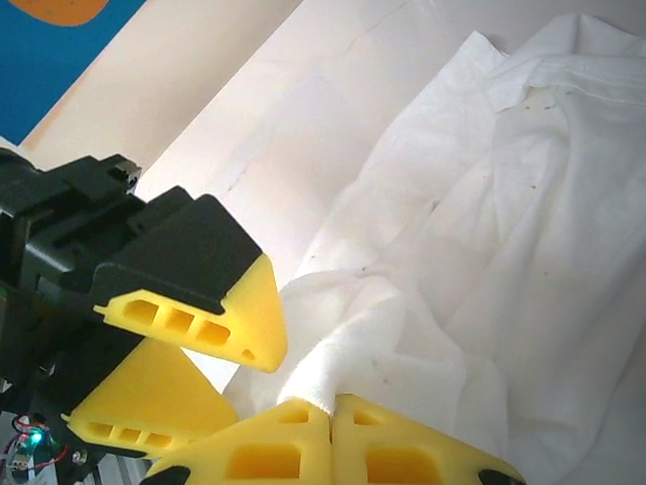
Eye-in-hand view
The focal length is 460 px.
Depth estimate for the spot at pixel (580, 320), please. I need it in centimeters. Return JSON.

{"result_cm": 23.3}

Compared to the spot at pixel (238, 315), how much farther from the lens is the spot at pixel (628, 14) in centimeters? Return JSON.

{"result_cm": 19.4}

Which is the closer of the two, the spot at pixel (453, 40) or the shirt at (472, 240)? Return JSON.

{"result": "shirt at (472, 240)"}

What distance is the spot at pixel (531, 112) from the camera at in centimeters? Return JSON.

{"result_cm": 32.4}

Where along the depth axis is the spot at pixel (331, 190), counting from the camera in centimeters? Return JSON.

{"result_cm": 42.2}

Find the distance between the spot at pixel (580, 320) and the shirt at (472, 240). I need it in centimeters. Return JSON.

{"result_cm": 8.2}

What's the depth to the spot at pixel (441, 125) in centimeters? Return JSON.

{"result_cm": 37.6}

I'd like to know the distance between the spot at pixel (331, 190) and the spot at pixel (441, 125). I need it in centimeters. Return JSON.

{"result_cm": 11.1}

